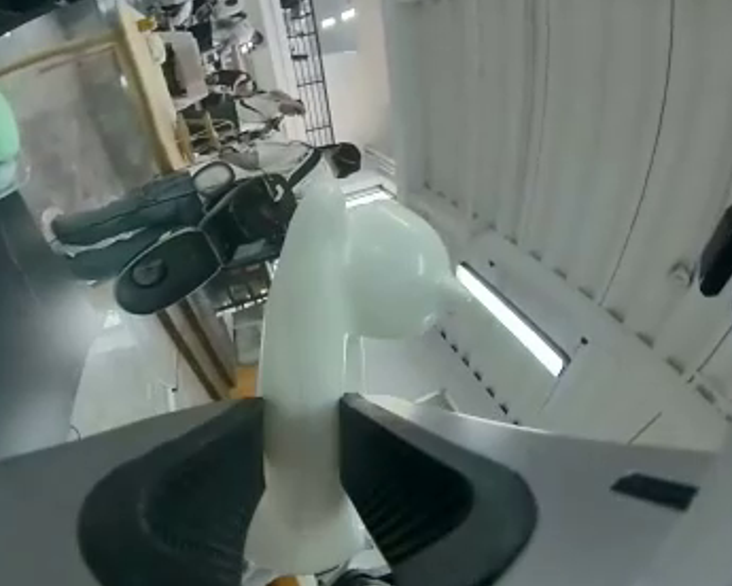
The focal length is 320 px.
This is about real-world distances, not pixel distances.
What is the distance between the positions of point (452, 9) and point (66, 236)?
2.85 m

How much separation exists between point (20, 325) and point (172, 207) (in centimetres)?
95.1

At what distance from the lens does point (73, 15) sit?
122.2cm

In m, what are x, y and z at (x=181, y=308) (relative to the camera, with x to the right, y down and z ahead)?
(-1.694, 0.198, 2.687)

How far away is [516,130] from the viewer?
196.5 cm

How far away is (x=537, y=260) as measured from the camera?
2303mm

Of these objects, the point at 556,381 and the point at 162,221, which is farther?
the point at 556,381

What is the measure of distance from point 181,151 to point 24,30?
4.107 feet

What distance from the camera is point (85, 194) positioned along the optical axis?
4.759 feet

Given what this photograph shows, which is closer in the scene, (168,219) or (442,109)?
(168,219)

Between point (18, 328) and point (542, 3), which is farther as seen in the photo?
point (542, 3)

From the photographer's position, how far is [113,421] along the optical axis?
1.39 meters

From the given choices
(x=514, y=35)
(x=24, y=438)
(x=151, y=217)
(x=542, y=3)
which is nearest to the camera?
(x=24, y=438)

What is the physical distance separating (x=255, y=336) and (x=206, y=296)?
92.0 cm

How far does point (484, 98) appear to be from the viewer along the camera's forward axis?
81.51 inches

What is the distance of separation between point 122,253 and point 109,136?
175.6 centimetres

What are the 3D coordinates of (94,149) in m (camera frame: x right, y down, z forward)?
(-1.909, -0.976, 1.608)

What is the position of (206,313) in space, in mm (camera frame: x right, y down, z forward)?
(-1729, 268, 3275)

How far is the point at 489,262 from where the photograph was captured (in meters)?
2.80

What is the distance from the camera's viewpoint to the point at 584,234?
1.84 meters

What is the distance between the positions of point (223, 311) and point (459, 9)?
404.4cm

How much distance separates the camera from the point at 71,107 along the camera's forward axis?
1.31m

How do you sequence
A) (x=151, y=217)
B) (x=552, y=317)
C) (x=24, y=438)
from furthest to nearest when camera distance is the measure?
(x=552, y=317) → (x=151, y=217) → (x=24, y=438)
